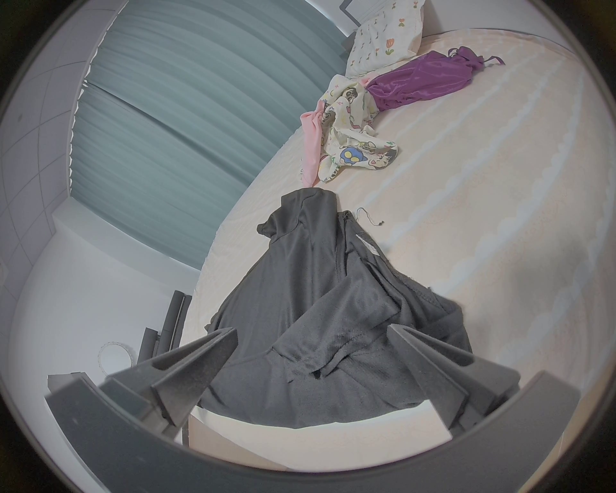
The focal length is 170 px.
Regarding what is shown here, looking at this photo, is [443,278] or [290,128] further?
[290,128]

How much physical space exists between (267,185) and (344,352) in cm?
75.6

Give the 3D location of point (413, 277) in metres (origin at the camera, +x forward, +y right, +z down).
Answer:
(0.137, 0.099, 0.029)

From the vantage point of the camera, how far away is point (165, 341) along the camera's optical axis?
1.461 m

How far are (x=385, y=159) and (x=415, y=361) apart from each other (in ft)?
0.831

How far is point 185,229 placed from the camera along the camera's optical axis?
179.2 centimetres

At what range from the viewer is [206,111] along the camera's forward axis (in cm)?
104.9

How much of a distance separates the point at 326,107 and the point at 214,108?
1.441 m

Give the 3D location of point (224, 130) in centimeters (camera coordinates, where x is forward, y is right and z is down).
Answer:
(120.4, -74.5, -103.2)

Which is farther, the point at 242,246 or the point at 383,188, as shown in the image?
the point at 242,246

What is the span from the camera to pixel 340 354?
0.137 m

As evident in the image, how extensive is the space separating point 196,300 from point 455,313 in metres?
1.079

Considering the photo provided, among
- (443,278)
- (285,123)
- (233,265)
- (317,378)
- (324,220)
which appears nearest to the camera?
(443,278)

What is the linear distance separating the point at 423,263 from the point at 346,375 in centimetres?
12.6

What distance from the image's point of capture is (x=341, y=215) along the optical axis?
243mm

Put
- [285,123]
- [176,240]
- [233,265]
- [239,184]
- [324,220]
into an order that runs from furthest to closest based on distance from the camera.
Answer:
1. [176,240]
2. [239,184]
3. [285,123]
4. [233,265]
5. [324,220]

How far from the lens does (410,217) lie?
0.542ft

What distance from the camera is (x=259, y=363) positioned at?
223 millimetres

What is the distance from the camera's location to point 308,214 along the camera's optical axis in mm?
281

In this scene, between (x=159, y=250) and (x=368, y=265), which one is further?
(x=159, y=250)

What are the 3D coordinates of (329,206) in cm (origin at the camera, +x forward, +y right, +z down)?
(25.9, 3.5, -6.3)

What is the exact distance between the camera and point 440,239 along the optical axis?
131mm

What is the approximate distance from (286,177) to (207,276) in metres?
0.694
